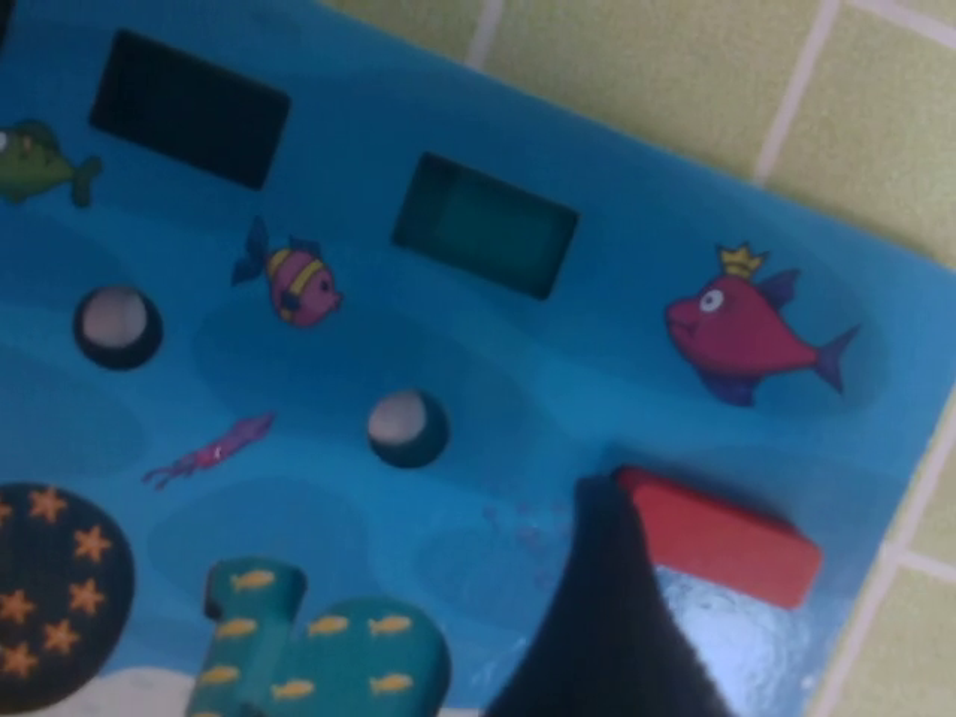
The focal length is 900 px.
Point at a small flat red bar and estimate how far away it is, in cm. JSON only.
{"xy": [719, 537], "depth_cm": 14.9}
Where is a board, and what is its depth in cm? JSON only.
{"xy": [448, 374], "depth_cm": 14.8}
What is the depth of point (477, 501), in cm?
15.2
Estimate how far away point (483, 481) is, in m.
0.15
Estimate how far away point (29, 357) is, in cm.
14.4
